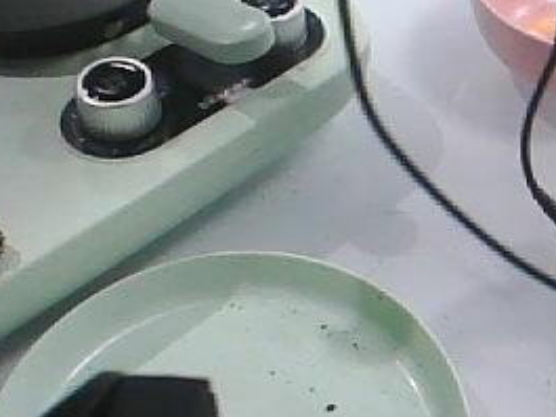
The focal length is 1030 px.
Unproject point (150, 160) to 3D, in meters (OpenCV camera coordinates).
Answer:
(-0.053, -0.020, 0.445)

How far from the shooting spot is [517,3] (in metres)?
0.57

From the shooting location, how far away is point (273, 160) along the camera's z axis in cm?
52.3

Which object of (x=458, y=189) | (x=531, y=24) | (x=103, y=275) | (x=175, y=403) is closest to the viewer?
(x=175, y=403)

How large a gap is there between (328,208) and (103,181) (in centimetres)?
11.4

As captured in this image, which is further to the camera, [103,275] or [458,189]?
[458,189]

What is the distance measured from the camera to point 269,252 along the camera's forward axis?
485 millimetres

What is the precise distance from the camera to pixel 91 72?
45.3cm

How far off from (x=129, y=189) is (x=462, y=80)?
0.694ft

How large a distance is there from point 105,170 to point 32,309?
6.3cm

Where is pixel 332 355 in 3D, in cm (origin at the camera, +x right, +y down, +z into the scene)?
(2.3, 6.3, 43.9)

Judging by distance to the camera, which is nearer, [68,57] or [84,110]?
[84,110]

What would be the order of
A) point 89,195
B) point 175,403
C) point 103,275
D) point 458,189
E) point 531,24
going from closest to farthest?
point 175,403, point 89,195, point 103,275, point 458,189, point 531,24

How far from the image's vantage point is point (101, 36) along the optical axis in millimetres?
493

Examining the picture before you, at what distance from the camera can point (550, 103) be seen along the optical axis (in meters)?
0.54

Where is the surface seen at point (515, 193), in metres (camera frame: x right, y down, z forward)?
(0.117, -0.007, 0.501)

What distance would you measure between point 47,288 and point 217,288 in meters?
0.07

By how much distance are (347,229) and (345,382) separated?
0.09 meters

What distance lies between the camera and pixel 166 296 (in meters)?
0.46

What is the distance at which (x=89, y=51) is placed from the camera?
495 mm

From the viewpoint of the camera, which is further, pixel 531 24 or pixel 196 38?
pixel 531 24

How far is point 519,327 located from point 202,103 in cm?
17.2

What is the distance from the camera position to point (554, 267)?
46.9 cm
